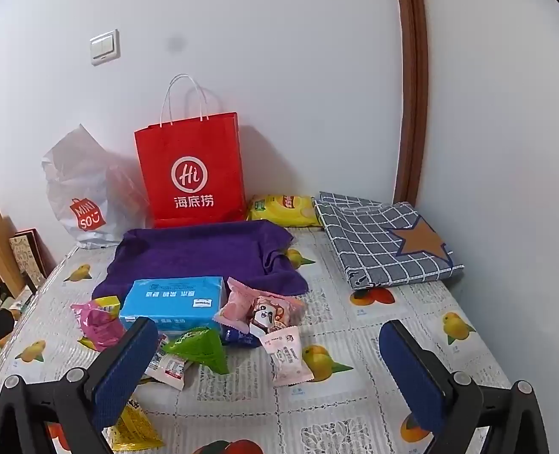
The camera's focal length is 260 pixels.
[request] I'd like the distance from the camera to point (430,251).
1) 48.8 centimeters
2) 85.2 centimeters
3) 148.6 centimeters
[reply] 1) 48.8 centimeters
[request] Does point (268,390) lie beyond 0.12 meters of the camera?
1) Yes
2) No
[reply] 1) Yes
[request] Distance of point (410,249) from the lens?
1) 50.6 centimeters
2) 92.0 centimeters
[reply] 1) 50.6 centimeters
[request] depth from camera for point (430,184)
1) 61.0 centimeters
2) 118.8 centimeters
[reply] 1) 61.0 centimeters
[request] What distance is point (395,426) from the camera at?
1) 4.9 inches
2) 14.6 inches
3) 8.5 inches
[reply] 3) 8.5 inches
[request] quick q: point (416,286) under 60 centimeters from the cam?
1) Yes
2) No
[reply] 1) Yes
